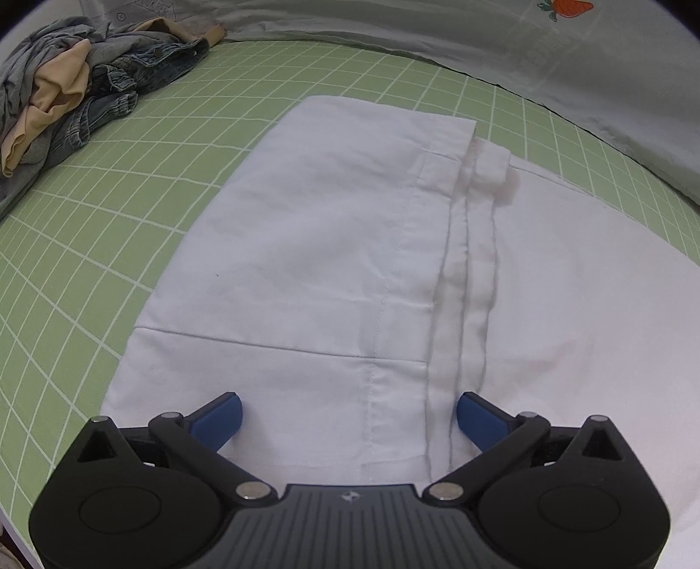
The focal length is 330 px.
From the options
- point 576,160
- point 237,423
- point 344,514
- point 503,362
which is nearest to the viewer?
point 344,514

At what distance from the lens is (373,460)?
12.9 cm

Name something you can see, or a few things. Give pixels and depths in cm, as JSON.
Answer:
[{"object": "white trousers", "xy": [333, 245], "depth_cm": 16.7}]

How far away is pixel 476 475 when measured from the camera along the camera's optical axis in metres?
0.065

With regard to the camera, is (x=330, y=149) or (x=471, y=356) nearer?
(x=471, y=356)

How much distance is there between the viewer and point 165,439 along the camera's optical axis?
76mm

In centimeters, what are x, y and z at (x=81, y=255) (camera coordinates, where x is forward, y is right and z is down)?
(19.7, -22.2, -5.1)

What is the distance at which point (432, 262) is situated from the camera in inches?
6.36

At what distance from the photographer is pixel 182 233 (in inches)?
7.88

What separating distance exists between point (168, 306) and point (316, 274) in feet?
0.257

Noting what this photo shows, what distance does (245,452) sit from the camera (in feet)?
0.433

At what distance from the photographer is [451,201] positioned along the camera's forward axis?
18.5cm

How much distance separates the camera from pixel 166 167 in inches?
9.22

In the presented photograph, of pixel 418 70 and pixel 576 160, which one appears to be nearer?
pixel 576 160

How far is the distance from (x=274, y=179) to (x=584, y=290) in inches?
8.10

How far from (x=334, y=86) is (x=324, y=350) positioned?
30.1cm

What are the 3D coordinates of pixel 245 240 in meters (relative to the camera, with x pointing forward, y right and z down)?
(0.162, -0.055, -0.041)

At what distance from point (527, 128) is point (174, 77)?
47.7 centimetres
